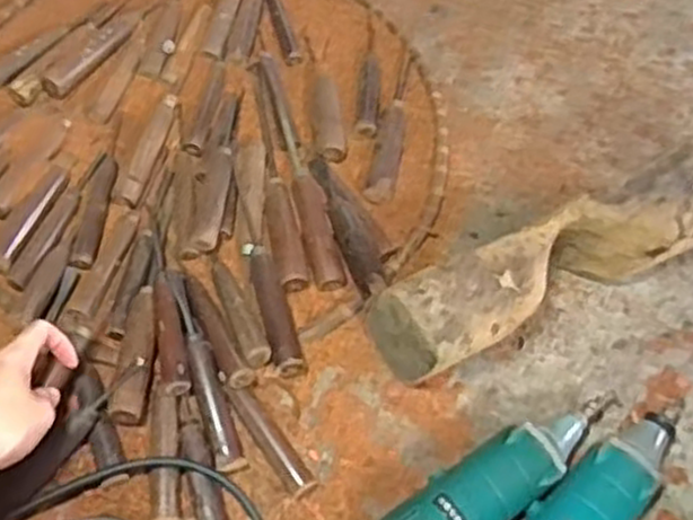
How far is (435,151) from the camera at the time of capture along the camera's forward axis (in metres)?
0.846

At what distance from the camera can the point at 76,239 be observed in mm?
752

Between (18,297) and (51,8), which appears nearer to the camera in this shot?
(18,297)

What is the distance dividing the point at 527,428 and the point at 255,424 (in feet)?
0.686

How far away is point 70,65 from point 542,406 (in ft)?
1.804

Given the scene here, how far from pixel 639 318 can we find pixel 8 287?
0.558m

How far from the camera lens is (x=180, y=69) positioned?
34.07 inches

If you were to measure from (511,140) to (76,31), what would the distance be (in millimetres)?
471

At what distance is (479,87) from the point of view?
3.001 feet

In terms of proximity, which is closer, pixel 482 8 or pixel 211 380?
pixel 211 380

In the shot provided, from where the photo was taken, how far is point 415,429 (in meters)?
0.716

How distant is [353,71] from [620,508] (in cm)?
47.9

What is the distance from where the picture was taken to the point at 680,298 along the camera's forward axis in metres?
0.812

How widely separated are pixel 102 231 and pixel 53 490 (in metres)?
0.235

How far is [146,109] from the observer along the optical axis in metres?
0.842

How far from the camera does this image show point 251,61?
88.8 cm

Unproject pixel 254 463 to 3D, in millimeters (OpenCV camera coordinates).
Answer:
(-76, 162, 686)

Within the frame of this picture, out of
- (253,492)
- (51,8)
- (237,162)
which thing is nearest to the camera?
(253,492)

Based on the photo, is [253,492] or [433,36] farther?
[433,36]

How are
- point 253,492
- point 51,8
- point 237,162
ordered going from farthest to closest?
point 51,8 > point 237,162 > point 253,492

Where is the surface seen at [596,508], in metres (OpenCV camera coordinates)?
(0.175, 0.177, 0.658)

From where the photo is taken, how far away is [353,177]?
0.828 metres

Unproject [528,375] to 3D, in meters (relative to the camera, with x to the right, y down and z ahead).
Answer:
(0.149, 0.095, 0.752)
